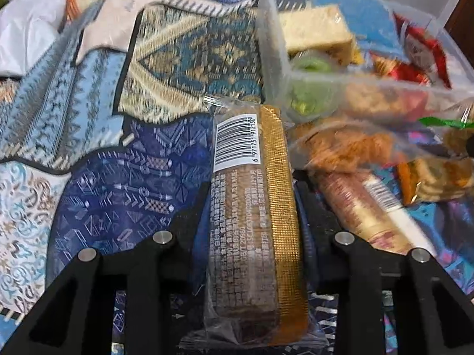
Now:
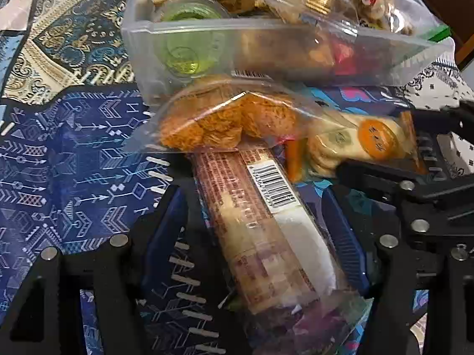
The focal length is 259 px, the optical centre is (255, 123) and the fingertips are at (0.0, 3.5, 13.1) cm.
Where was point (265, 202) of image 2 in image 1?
[380, 205]
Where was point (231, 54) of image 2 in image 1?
[339, 101]
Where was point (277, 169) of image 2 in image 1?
[383, 184]
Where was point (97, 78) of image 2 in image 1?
[221, 107]
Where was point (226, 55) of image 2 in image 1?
[335, 101]
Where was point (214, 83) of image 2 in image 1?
[339, 122]
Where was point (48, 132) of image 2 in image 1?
[172, 148]
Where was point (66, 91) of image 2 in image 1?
[192, 114]
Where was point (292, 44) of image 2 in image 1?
[380, 96]
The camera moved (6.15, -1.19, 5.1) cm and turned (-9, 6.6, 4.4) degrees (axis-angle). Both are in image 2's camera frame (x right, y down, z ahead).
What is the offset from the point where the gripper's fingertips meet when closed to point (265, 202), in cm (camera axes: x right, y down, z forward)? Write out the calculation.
Match in image 1: (380, 205)
Lens distortion: too large to triangulate
Estimated depth: about 11.0 cm
Right of the camera = (x - centre x) * depth / focal length = (265 - 255) * 11.0 / 259 = 0.4 cm
Down from the camera = (y - centre y) * depth / focal length = (202 - 123) * 11.0 / 259 = 3.4 cm
From the fingertips = (right, down, depth) - fingertips = (0.4, 3.4, 11.0) - (0.0, 3.5, 13.1) = (0.4, -0.1, -2.1) cm
Would the fingertips close on that exact spot? yes
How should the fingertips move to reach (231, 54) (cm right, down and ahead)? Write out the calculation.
Match in image 1: (339, 101)
Lens distortion: too large to triangulate
Estimated depth: about 14.5 cm
Right of the camera = (x - centre x) * depth / focal length = (231 - 255) * 14.5 / 259 = -1.3 cm
Down from the camera = (y - centre y) * depth / focal length = (54 - 123) * 14.5 / 259 = -3.9 cm
From the fingertips = (right, down, depth) - fingertips = (-1.3, -3.9, 14.5) - (0.0, 3.5, 13.1) = (-1.3, -7.4, 1.4) cm
Would the fingertips close on that exact spot? no
